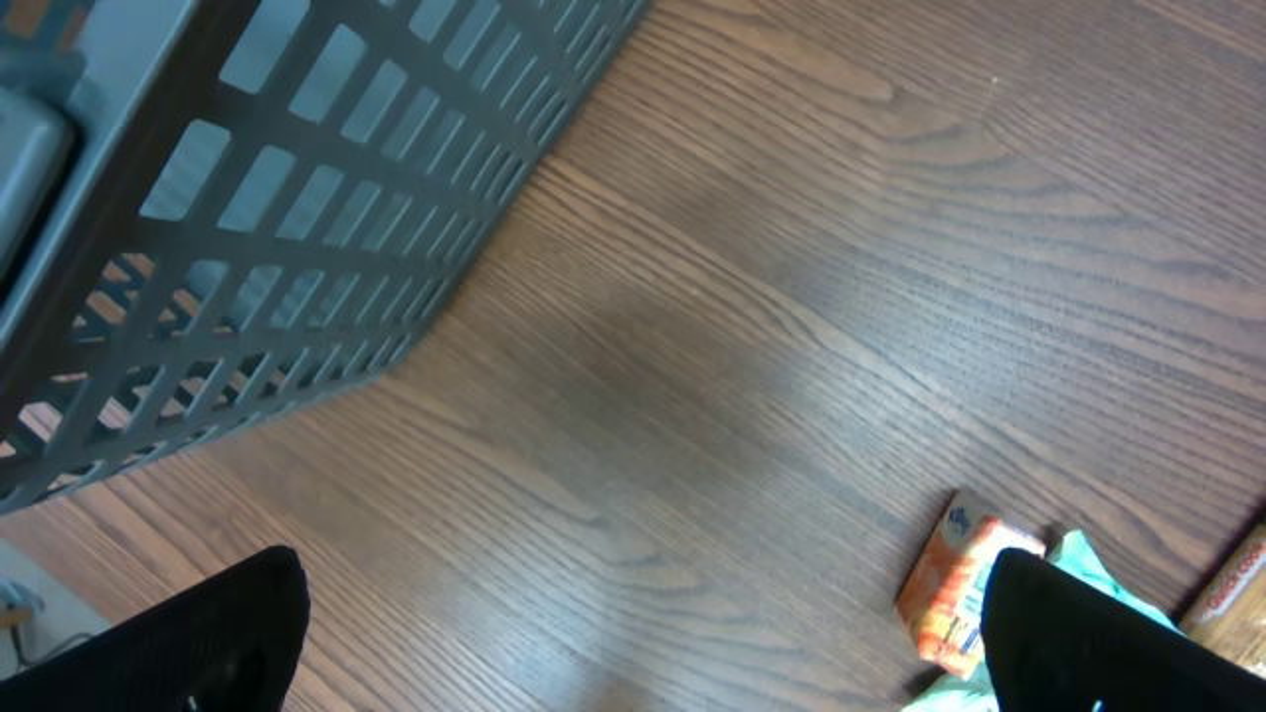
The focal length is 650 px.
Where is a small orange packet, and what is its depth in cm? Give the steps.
Position in the image: (942, 594)
Endpoints: (921, 657), (1001, 521)
Apparent size = √((1001 − 921)² + (657 − 521)²) = 158 px
Actual size ≈ 7.4 cm
Depth = focal length × actual size / apparent size = 650 × 7.4 / 158 = 30.4 cm
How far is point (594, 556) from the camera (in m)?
0.377
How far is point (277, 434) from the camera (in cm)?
41.0
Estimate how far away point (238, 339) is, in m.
0.208
